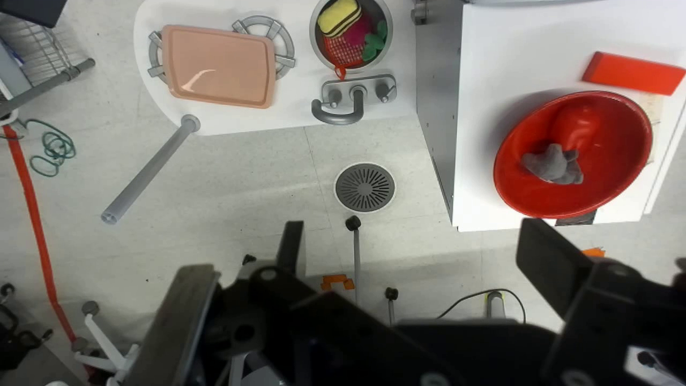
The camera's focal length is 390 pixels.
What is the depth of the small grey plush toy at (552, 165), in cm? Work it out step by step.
Physical size ≈ 4.8 cm
Edges: (552, 143), (552, 182)
Size in the image = 182 − 143 = 39 px
Depth = focal length × physical size ÷ size in the image = 390 × 4.8 ÷ 39 = 48.0 cm
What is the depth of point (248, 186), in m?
1.591
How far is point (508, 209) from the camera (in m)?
0.543
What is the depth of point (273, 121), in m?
0.904
